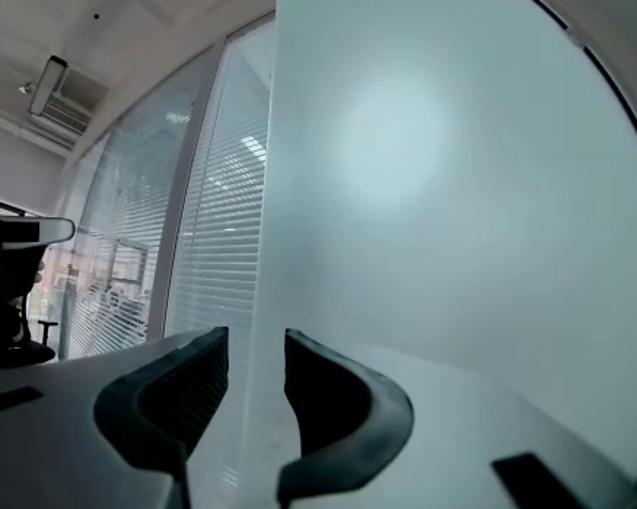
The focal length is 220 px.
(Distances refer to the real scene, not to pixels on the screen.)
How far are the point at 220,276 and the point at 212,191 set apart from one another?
261 millimetres

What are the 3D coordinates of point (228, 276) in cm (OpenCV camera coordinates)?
(-22.0, 6.0, 51.6)

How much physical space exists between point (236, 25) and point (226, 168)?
3.148 ft

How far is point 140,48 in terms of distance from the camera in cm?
130.1

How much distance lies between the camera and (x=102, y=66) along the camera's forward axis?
1.27 metres

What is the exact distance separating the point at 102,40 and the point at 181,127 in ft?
8.88

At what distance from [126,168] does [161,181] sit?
46.3cm

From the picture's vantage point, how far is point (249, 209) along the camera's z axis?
528 mm

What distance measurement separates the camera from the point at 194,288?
1.772ft

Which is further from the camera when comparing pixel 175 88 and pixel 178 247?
pixel 175 88

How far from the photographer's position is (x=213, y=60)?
71.9 cm

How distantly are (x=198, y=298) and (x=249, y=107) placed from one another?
62.3cm

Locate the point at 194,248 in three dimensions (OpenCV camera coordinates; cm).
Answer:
(-34.9, -0.8, 56.0)

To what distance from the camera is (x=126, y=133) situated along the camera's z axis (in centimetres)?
92.0

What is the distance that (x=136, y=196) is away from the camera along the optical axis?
71.3 centimetres

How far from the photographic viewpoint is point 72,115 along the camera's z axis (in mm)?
1473

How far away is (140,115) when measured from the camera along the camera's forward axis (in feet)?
2.92

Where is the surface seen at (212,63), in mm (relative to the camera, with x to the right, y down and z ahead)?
(-460, -915, 720)

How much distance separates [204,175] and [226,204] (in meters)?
0.16

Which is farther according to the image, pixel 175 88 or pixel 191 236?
pixel 175 88
